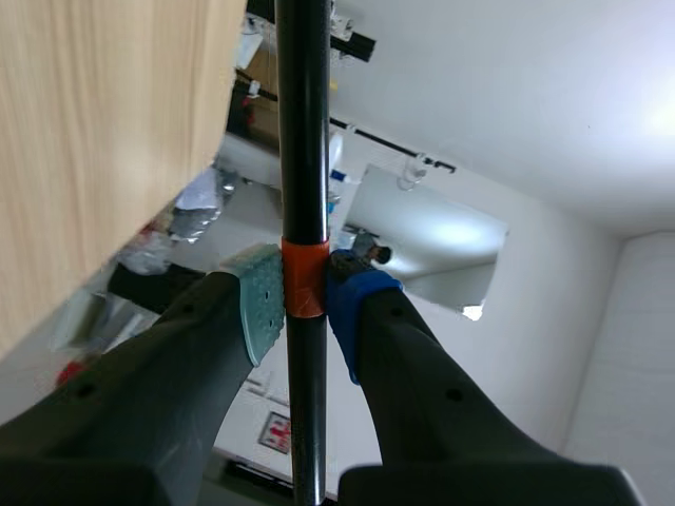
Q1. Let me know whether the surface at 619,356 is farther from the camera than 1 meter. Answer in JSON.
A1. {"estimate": true}

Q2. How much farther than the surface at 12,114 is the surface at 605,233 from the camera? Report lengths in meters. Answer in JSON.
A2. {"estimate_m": 2.39}

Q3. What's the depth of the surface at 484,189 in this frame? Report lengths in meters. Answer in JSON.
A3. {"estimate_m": 2.54}

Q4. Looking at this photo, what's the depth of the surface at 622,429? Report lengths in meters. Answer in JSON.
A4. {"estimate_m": 2.04}

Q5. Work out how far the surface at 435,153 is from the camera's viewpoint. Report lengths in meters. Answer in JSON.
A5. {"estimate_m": 2.48}

